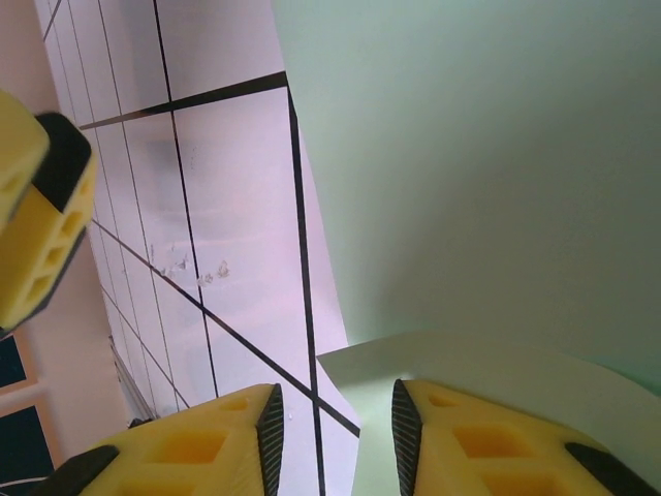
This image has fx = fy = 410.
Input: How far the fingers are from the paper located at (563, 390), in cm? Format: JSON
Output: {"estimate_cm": 4.6}
